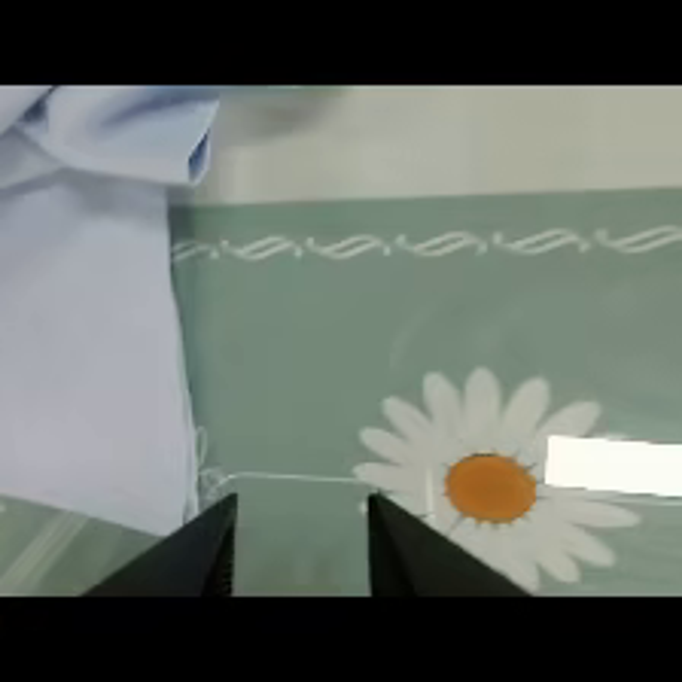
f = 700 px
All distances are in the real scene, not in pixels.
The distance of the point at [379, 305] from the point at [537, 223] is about 69 millimeters.
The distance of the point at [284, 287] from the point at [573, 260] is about 116 millimeters.
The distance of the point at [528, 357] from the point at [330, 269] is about 90 millimeters.
